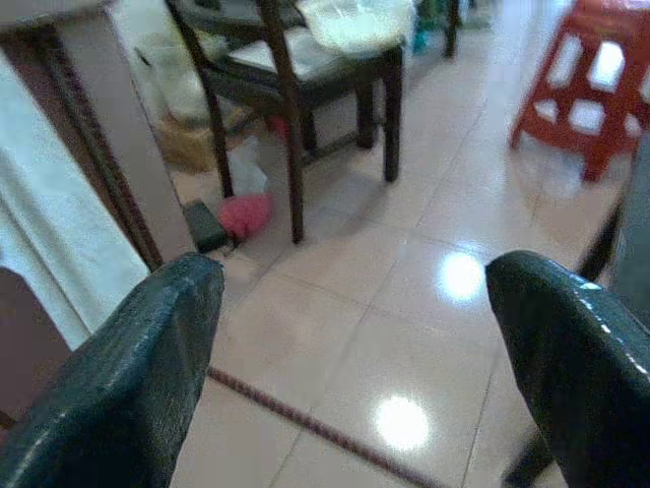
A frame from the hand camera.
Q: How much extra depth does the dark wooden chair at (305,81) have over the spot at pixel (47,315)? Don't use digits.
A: One hundred ninety-seven millimetres
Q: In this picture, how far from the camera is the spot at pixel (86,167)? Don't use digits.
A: Six hundred twenty-six millimetres
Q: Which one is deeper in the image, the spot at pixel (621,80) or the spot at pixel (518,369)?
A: The spot at pixel (621,80)
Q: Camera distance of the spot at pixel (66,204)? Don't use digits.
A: Five hundred forty-three millimetres
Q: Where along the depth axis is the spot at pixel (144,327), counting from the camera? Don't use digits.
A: Sixty-four millimetres
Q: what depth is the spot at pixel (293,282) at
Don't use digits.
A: One thousand twenty millimetres
